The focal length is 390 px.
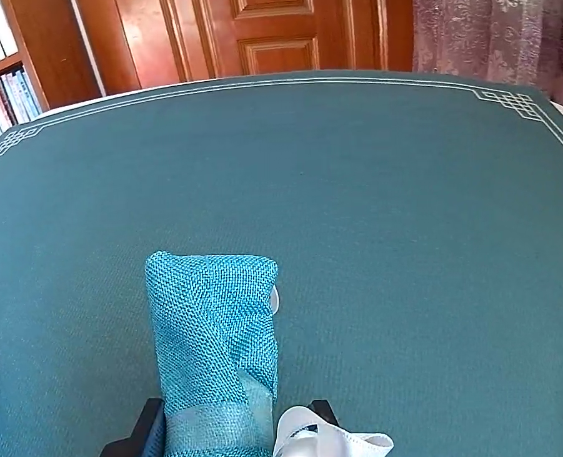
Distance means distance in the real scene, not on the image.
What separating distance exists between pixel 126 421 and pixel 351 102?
33.8 centimetres

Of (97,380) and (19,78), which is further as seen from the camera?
(19,78)

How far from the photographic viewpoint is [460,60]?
0.462m

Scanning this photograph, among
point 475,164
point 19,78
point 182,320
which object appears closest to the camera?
point 182,320

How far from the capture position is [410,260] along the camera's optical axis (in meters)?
0.208

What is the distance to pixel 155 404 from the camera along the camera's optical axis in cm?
9.6

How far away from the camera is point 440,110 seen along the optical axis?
13.76 inches

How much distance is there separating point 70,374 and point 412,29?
961 mm

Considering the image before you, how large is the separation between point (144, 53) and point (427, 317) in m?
0.996

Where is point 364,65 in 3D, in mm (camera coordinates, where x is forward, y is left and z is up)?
(893, -213, 416)

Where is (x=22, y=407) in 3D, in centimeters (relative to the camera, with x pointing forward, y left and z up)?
(15.4, 13.7, -9.0)

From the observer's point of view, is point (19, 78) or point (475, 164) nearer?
point (475, 164)

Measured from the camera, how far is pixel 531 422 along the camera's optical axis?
0.130 metres

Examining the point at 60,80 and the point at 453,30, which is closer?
the point at 453,30

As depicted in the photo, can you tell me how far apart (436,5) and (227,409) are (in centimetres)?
60.5

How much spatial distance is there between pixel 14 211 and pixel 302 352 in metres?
0.303

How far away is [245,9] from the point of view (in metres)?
0.829

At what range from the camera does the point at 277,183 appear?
0.271m

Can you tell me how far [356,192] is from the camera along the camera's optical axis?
0.257 m

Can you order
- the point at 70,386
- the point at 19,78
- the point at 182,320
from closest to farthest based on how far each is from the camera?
1. the point at 182,320
2. the point at 70,386
3. the point at 19,78

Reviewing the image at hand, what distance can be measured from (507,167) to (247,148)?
21.5cm

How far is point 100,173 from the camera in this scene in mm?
321

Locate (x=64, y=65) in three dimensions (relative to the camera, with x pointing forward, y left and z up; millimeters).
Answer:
(826, 534, 456)
